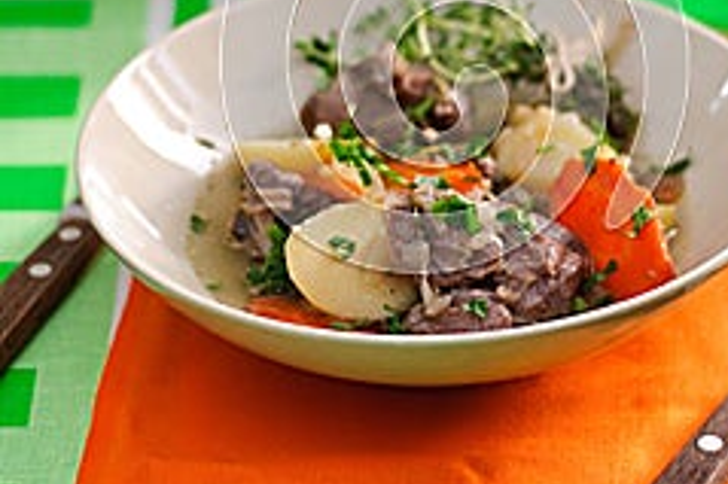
range to the white ceramic bowl (centimeters) = 108.5
distance from camera to the orange cloth napkin (centimeters) = 98.5
the carrot piece at 613,226 distance from the orange cloth napkin at 470,436 (centimeters) = 7.2
